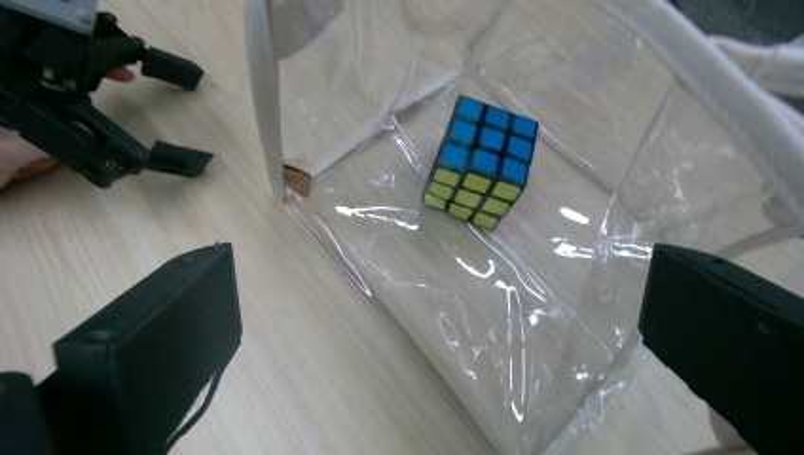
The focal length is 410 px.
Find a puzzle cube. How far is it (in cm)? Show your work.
Pixel: (478, 175)
Opposite edges: (463, 218), (503, 111)
Span in pixels = √((503 − 463)² + (218 − 111)²) = 114 px
True span ≈ 7.5 cm
Distance from the camera = focal length × true span / span in pixels = 410 × 7.5 / 114 = 27.0 cm
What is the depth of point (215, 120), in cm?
33.3
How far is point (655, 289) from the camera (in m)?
0.086
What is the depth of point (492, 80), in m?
0.357
